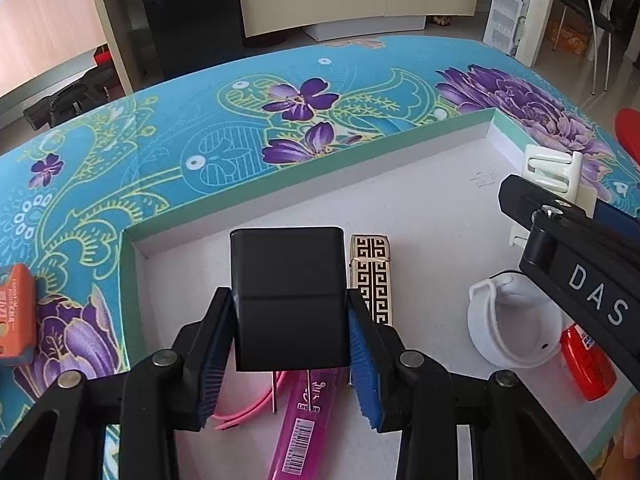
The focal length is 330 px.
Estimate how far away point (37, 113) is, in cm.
90.4
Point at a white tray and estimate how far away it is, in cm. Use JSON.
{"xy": [428, 208], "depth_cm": 19.8}
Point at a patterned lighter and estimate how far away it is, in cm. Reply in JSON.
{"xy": [371, 288], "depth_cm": 15.3}
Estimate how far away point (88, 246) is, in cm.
20.1
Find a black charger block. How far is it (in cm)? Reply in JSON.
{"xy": [286, 299], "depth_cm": 10.3}
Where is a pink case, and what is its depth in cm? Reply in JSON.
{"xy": [305, 432], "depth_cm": 11.6}
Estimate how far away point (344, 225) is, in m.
0.194
